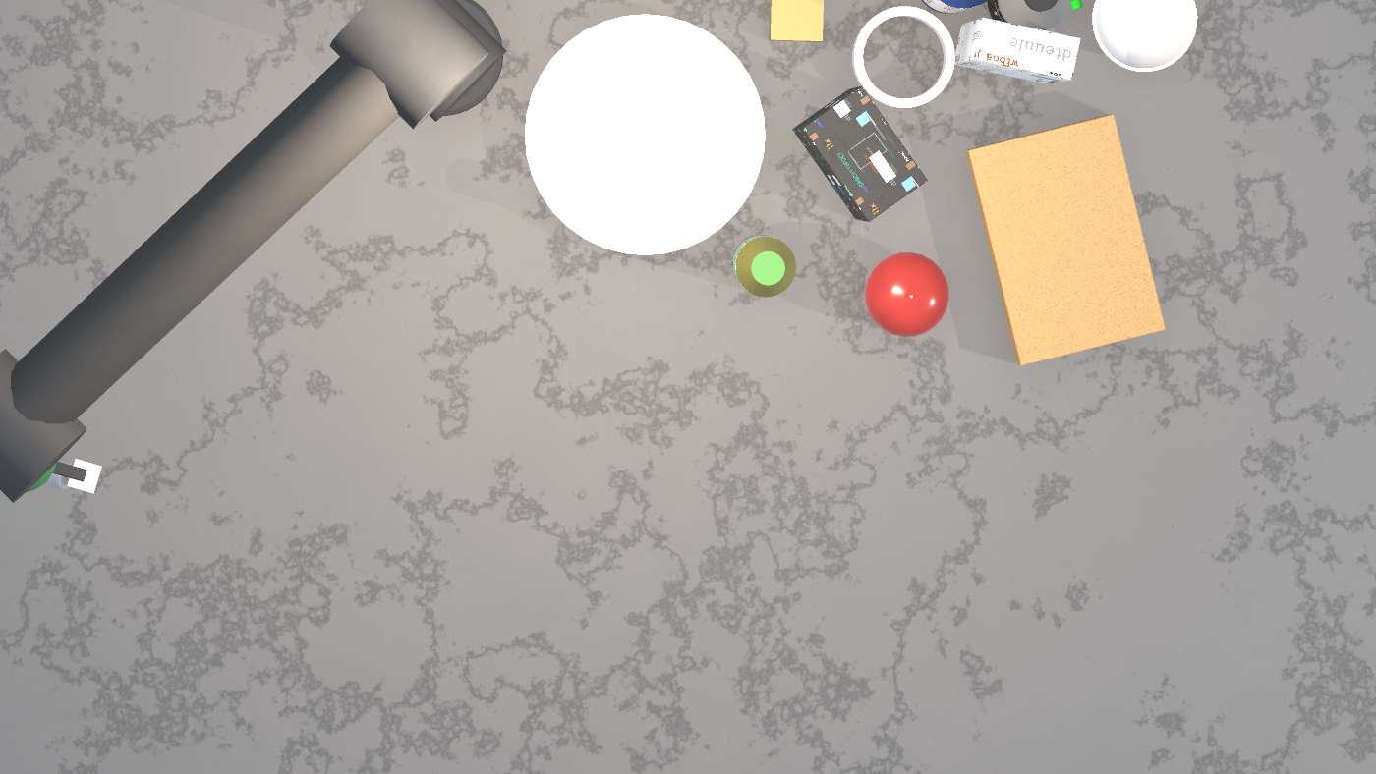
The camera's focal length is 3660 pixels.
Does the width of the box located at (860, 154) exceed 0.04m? yes
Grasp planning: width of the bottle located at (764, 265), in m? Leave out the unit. 0.06
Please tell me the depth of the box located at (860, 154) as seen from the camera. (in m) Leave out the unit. 3.21
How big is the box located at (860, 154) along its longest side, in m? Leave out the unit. 0.10
